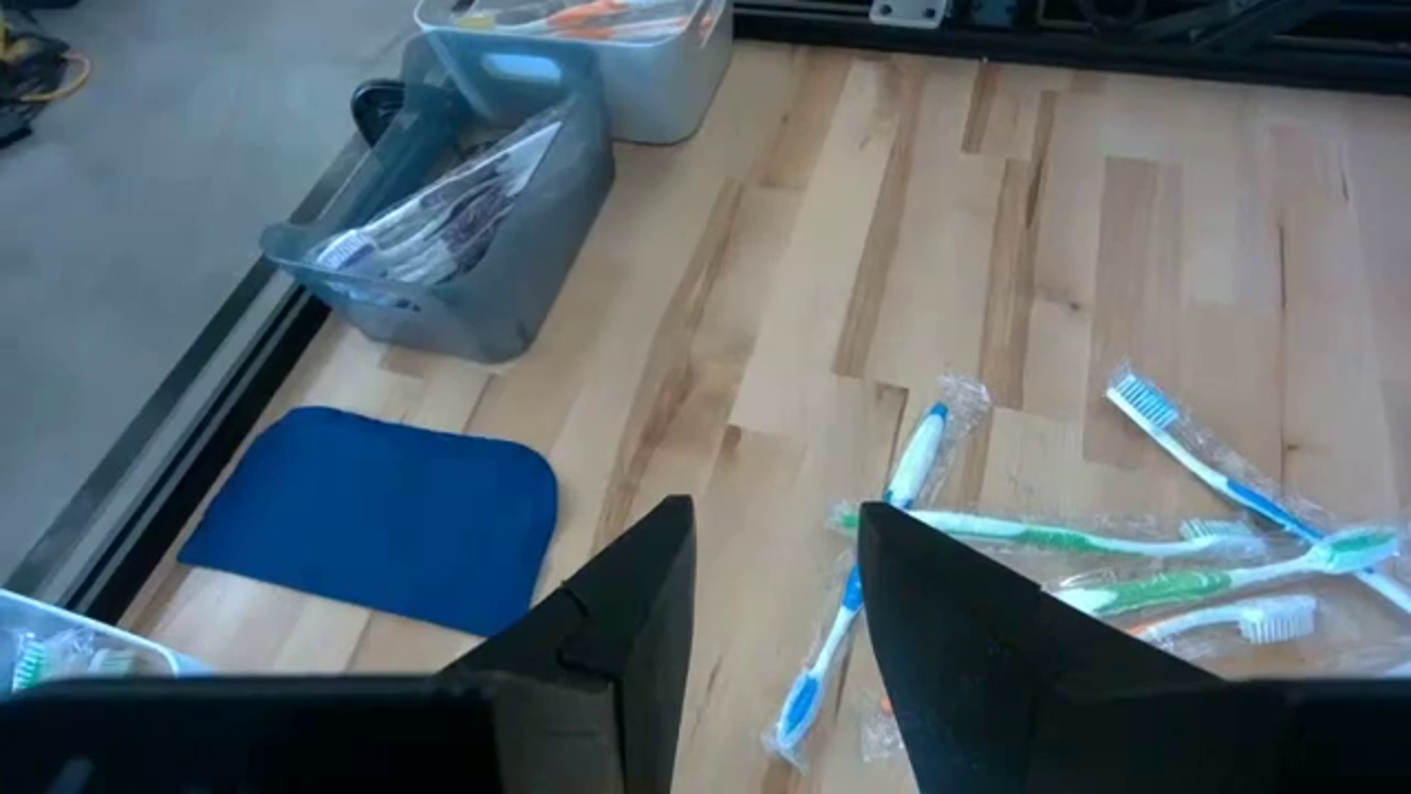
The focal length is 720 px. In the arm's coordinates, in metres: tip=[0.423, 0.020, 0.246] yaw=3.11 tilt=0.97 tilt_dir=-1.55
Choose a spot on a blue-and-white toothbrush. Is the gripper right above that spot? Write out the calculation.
Blue-and-white toothbrush: pixel (1134, 393)
Going straight down, the gripper lands at: (781, 769)
Error right in the image ≈ 0.184 m
Error up in the image ≈ 0.162 m
Image right, in the arm's axes = (cos(yaw), sin(yaw)) = (cos(3.11), sin(3.11)) = (-1.000, 0.032)
Image up, in the arm's axes = (-sin(yaw), cos(yaw)) = (-0.032, -1.000)
Move = error right · image right + error up · image up = 0.184 · (-1.000, 0.032) + 0.162 · (-0.032, -1.000) = (-0.189, -0.156) m
Target = tip + move = (0.423, 0.020) + (-0.189, -0.156) = (0.234, -0.136) m
Distance to move = √((-0.189)² + (-0.156)²) = 0.245 m
Lined up (within 0.02 m)? 0.245 ≥ 0.02, so no
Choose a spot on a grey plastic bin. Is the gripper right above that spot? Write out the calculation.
Grey plastic bin: pixel (664, 73)
Going straight down, the gripper lands at: (781, 769)
Error right in the image ≈ -0.052 m
Error up in the image ≈ 0.375 m
Image right, in the arm's axes = (cos(yaw), sin(yaw)) = (cos(3.11), sin(3.11)) = (-1.000, 0.032)
Image up, in the arm's axes = (-sin(yaw), cos(yaw)) = (-0.032, -1.000)
Move = error right · image right + error up · image up = -0.052 · (-1.000, 0.032) + 0.375 · (-0.032, -1.000) = (0.040, -0.377) m
Target = tip + move = (0.423, 0.020) + (0.040, -0.377) = (0.463, -0.357) m
Distance to move = √(0.040² + (-0.377)²) = 0.379 m
Lined up (within 0.02 m)? 0.379 ≥ 0.02, so no
